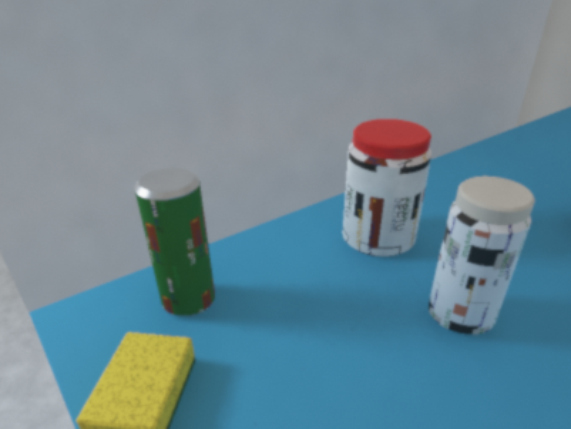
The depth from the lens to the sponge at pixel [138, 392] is 324 millimeters.
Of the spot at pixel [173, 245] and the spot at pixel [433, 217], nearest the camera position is the spot at pixel [173, 245].
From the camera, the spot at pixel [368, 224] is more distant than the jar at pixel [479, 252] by 134 millimeters.
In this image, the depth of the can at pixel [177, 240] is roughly 385 millimeters.
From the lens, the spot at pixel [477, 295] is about 376 millimeters away.
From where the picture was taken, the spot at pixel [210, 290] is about 433 millimeters away.
